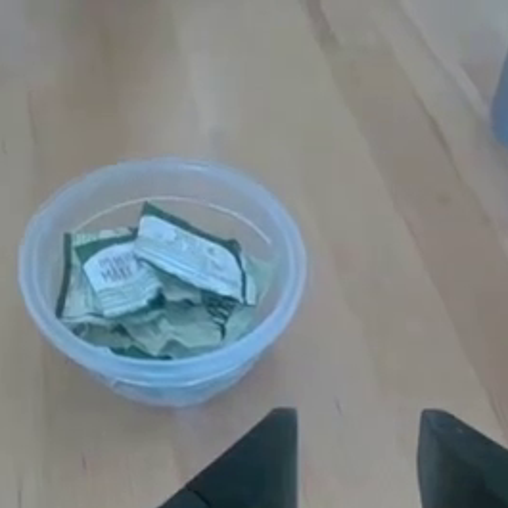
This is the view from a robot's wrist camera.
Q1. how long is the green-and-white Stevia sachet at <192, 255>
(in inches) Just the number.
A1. 1.9

